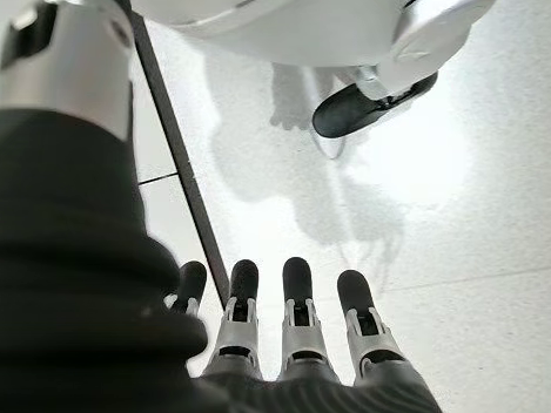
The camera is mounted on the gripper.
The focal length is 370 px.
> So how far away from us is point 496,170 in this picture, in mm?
545 mm
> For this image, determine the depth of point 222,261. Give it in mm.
657 mm
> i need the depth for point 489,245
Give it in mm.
571 mm
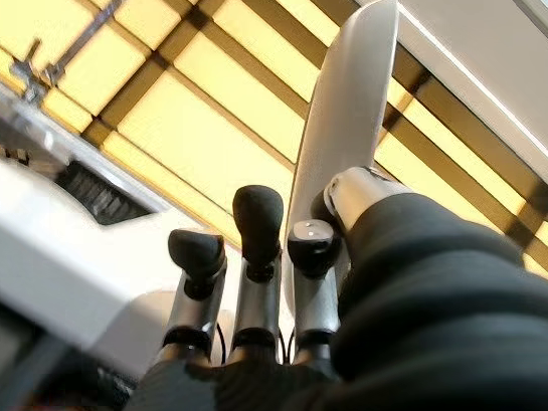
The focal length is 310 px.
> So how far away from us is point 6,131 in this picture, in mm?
606 mm
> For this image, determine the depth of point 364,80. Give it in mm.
150 mm
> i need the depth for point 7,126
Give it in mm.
610 mm
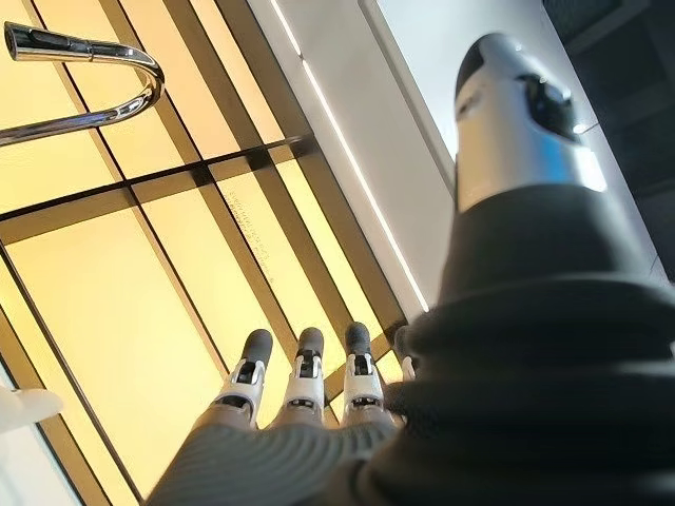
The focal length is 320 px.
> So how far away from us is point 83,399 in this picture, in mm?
534 mm
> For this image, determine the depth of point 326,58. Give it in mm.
700 mm
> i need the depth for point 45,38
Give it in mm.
378 mm
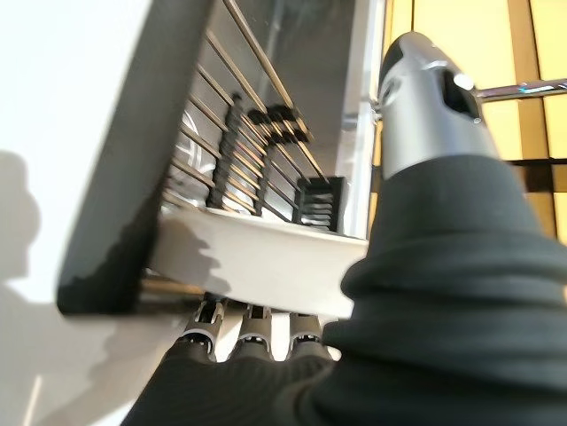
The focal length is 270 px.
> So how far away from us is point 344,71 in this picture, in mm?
479 mm
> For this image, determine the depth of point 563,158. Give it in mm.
442 mm
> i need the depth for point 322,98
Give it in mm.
475 mm
